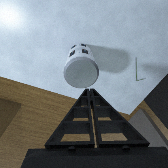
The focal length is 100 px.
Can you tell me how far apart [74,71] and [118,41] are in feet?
0.562

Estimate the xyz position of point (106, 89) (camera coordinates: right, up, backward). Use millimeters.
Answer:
(79, -17, -356)

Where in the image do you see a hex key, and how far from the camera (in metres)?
(136, 71), 0.319 metres

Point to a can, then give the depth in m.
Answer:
(80, 67), 0.172 m

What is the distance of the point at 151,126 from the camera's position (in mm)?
1485

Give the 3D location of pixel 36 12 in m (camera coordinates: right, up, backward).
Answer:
(-0.112, 0.171, -0.218)

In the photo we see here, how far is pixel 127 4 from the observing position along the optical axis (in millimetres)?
221

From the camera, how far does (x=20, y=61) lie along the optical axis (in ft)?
0.929

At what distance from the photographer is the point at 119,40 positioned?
10.48 inches

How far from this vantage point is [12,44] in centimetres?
25.6

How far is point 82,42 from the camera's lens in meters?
0.263

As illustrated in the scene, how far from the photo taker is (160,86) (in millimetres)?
578

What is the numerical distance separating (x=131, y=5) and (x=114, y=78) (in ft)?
0.654

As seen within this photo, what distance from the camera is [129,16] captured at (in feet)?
0.772
